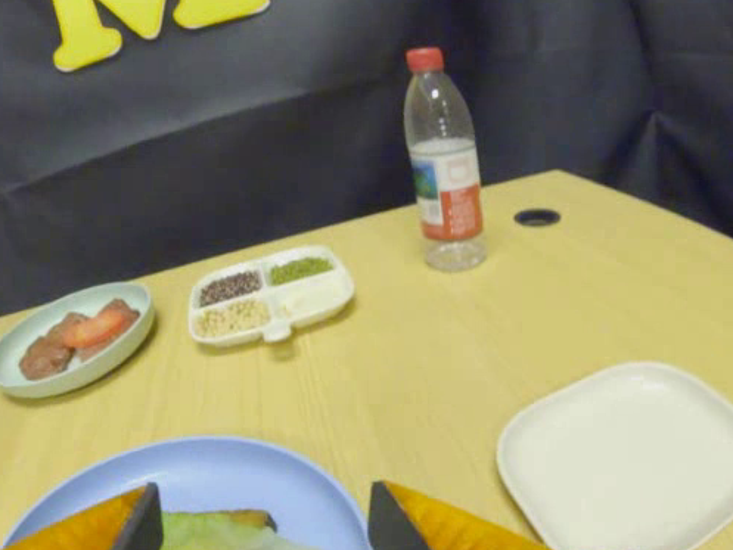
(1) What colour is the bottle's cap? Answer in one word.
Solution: Red
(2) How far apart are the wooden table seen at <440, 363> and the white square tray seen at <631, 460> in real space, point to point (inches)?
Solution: 6.5
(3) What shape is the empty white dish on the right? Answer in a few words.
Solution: Square with rounded corners
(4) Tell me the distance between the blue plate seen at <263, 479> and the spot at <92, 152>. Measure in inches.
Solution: 25.1
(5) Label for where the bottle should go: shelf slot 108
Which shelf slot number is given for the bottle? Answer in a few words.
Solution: Shelf slot 108
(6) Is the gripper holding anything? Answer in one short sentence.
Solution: The gripper doesn't appear to be holding anything.
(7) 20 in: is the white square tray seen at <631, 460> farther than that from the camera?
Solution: no
